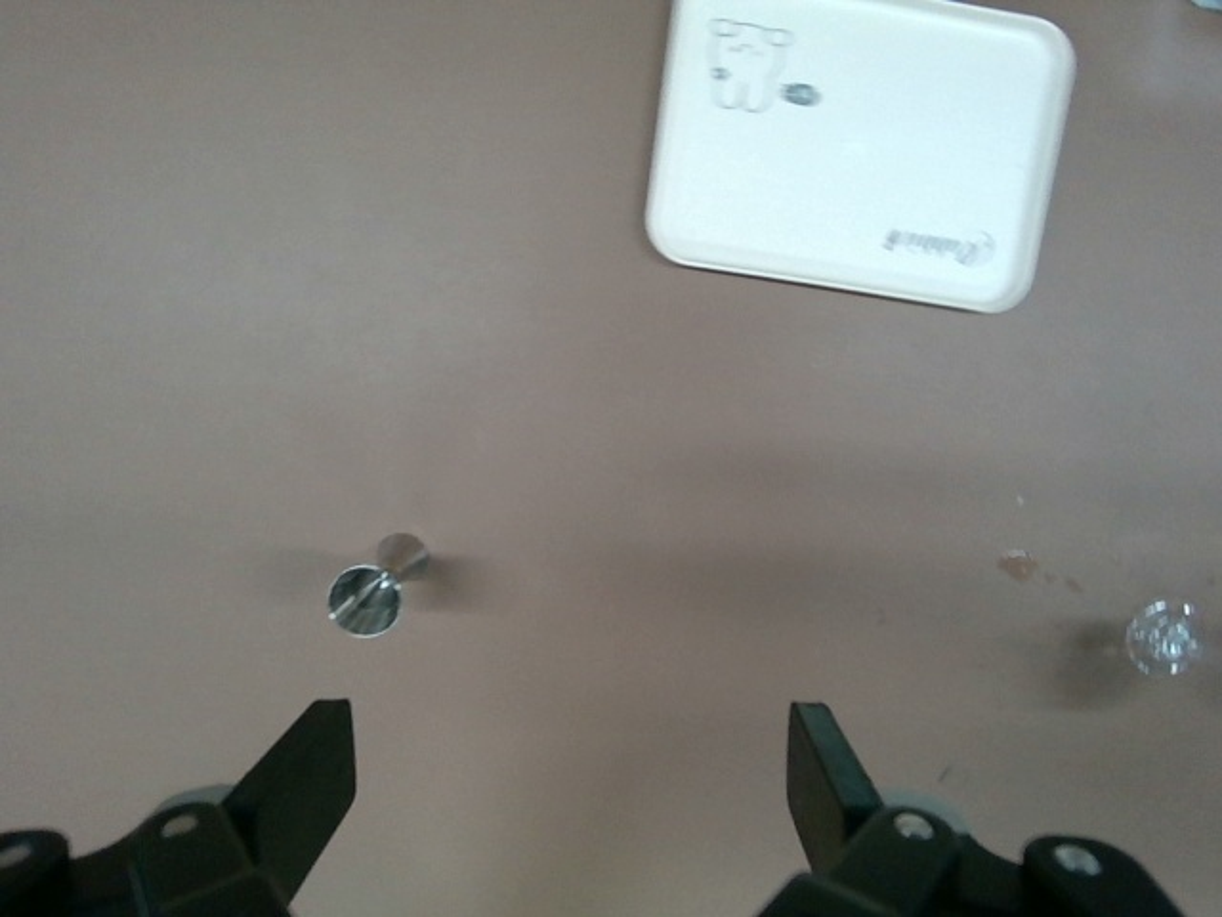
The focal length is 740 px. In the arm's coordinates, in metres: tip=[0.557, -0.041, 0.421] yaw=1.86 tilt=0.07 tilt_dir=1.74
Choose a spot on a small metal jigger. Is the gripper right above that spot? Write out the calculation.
Small metal jigger: pixel (367, 593)
Going straight down, the gripper lands at: (566, 493)
Gap right in the picture ≈ -0.132 m
Gap up in the picture ≈ -0.048 m
Picture right, in the arm's axes = (cos(yaw), sin(yaw)) = (cos(1.86), sin(1.86)) = (-0.285, 0.958)
Picture up, in the arm's axes = (-sin(yaw), cos(yaw)) = (-0.958, -0.285)
Move = gap right × picture right + gap up × picture up = -0.132 × (-0.285, 0.958) + (-0.048) × (-0.958, -0.285) = (0.084, -0.113) m
New position = tip + move = (0.557, -0.041) + (0.084, -0.113) = (0.641, -0.154) m
Length of the move = √(0.084² + (-0.113)²) = 0.141 m
Lined up (within 0.02 m)? 0.141 ≥ 0.02, so no
